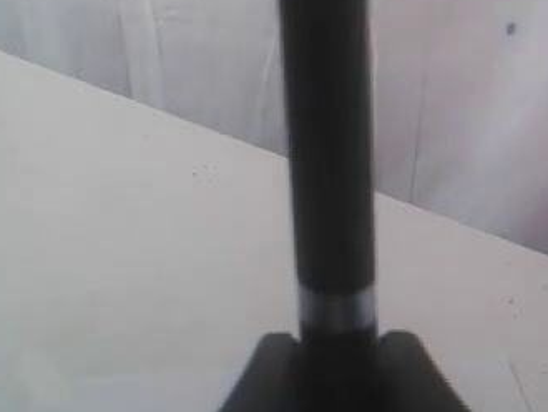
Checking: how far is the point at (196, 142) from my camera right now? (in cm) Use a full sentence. The point at (196, 142) appears at a camera distance of 86.5 centimetres.
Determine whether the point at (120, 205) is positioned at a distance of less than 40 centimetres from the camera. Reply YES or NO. NO
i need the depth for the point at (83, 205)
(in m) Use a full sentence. The point at (83, 205) appears at a camera distance of 0.743 metres.
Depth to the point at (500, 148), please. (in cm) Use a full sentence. Relative to the camera, the point at (500, 148) sits at a depth of 70.7 centimetres.
